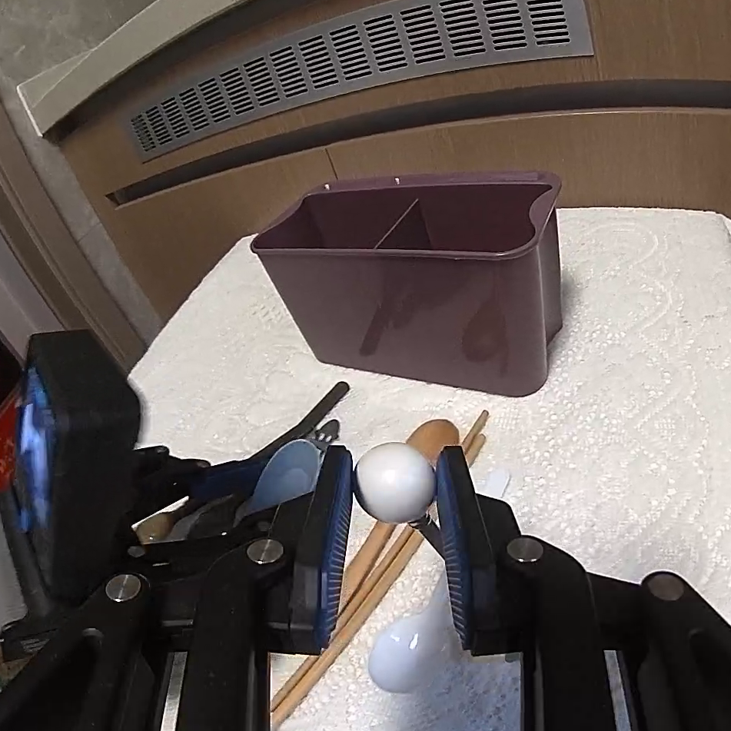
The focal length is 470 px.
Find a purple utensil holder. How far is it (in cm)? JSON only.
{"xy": [420, 300], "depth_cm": 25.4}
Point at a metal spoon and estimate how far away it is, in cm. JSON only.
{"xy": [394, 482], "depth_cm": 11.1}
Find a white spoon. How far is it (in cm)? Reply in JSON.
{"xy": [408, 653], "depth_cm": 18.3}
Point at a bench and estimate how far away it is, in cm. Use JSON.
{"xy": [666, 353], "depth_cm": 26.3}
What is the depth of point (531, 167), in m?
0.415
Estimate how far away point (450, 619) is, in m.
0.191
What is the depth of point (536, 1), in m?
0.305
